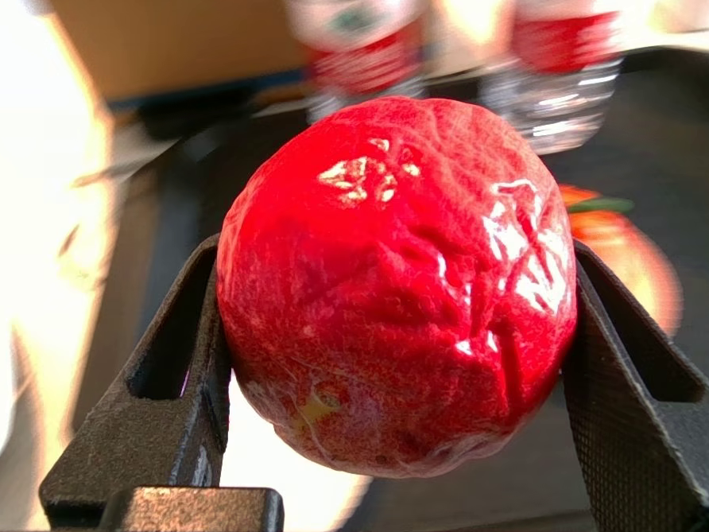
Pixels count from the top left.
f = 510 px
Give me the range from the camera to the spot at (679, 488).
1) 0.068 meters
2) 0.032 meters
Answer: 1
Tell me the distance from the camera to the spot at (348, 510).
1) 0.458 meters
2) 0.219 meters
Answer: 2
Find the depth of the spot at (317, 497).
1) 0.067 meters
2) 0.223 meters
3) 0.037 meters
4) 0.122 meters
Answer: 2
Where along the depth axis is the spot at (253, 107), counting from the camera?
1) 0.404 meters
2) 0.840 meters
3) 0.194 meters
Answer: 1
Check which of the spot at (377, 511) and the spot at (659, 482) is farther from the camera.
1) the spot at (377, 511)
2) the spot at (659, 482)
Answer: 1
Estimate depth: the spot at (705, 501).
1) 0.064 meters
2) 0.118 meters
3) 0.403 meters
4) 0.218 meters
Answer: 1
